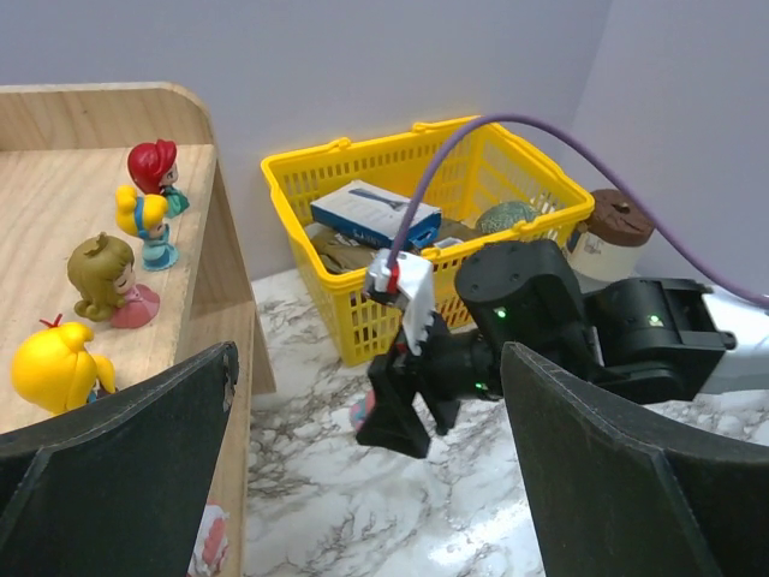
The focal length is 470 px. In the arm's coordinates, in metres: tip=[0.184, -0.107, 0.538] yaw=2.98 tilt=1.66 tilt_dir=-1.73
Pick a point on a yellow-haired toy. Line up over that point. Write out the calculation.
Yellow-haired toy: at (54, 373)
Going straight down, the gripper lands at: (365, 488)
Gap right in the picture ≈ -0.138 m
Gap up in the picture ≈ 0.028 m
Picture right, in the arm's axes = (cos(yaw), sin(yaw)) = (cos(2.98), sin(2.98)) = (-0.987, 0.161)
Picture up, in the arm's axes = (-sin(yaw), cos(yaw)) = (-0.161, -0.987)
Move = gap right × picture right + gap up × picture up = -0.138 × (-0.987, 0.161) + 0.028 × (-0.161, -0.987) = (0.132, -0.050) m
Goal = tip + move = (0.184, -0.107) + (0.132, -0.050) = (0.316, -0.157) m
Length of the move = √(0.132² + (-0.050)²) = 0.141 m
Already lined up (within 0.02 m)? 0.141 ≥ 0.02, so no
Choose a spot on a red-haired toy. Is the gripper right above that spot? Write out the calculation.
Red-haired toy: at (153, 171)
Going straight down, the gripper lands at: (365, 488)
Gap right in the picture ≈ -0.157 m
Gap up in the picture ≈ 0.203 m
Picture right, in the arm's axes = (cos(yaw), sin(yaw)) = (cos(2.98), sin(2.98)) = (-0.987, 0.161)
Picture up, in the arm's axes = (-sin(yaw), cos(yaw)) = (-0.161, -0.987)
Move = gap right × picture right + gap up × picture up = -0.157 × (-0.987, 0.161) + 0.203 × (-0.161, -0.987) = (0.122, -0.226) m
Goal = tip + move = (0.184, -0.107) + (0.122, -0.226) = (0.306, -0.333) m
Length of the move = √(0.122² + (-0.226)²) = 0.257 m
Lined up (within 0.02 m)? 0.257 ≥ 0.02, so no
